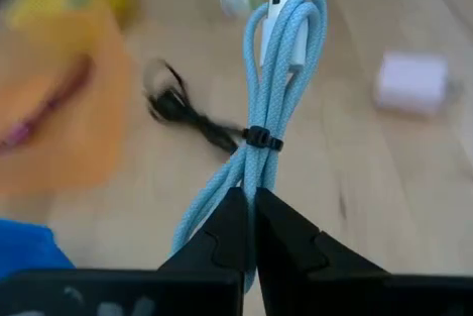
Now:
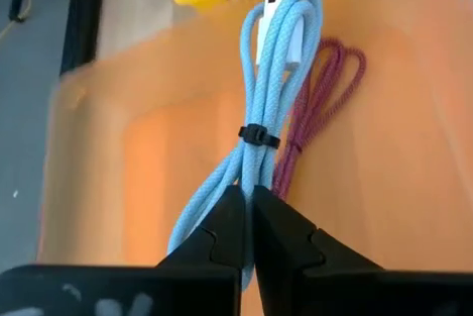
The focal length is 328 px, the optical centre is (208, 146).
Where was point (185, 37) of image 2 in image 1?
[2, 40]
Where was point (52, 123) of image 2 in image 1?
out of view
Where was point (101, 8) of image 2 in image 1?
out of view
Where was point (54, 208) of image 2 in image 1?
out of view
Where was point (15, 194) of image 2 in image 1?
out of view
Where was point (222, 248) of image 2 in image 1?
on the gripper
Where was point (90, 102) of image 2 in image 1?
out of view
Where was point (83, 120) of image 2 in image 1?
out of view
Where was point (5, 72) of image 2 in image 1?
out of view
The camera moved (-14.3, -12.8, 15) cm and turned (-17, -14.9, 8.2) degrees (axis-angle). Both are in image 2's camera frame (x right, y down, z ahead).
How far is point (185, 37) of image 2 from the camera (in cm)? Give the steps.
Match in image 1: (2, 40)
Lens distortion: small
With the camera's turn undone = (2, 40) rotated by (17, 14.9, -8.2) degrees = (69, -33)
Disparity in x = 69 - 185 = -116 px
Pixels from centre = 69 - 208 = -139 px
Depth = (focal length × move right - pixels from centre × move ahead) / disparity = (328 × (-14.3) - (-139) × 15) / (-116) = (-4690.4 - (-2085)) / (-116) = -2605.4 / (-116) = 22.5 cm
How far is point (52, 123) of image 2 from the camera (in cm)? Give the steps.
Match in image 1: out of view, so can't triangulate
Estimated depth ≈ 24.8 cm
